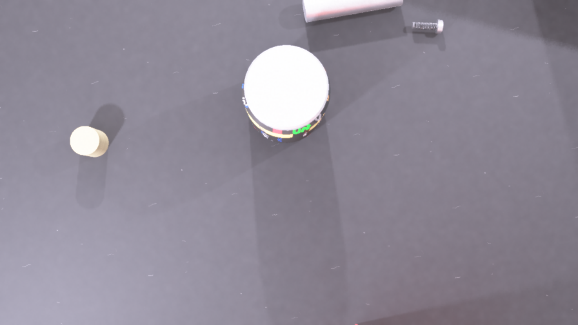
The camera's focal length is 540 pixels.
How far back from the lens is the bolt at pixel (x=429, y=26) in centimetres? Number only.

61.6

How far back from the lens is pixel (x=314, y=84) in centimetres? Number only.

50.7

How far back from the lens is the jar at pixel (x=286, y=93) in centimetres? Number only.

50.6

